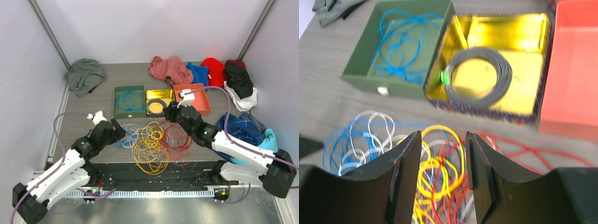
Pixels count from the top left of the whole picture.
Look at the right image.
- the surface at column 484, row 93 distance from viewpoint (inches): 13
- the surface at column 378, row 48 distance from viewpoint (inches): 18
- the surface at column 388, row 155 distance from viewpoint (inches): 4
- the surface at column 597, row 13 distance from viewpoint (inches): 12
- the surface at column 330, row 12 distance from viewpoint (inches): 23
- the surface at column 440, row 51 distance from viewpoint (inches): 14
